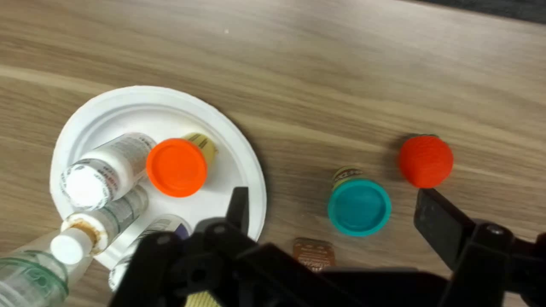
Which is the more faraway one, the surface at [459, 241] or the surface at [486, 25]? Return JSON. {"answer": "surface at [486, 25]"}
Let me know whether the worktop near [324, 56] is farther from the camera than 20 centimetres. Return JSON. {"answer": true}
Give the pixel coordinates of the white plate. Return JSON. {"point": [252, 170]}
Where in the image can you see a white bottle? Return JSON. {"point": [111, 168]}
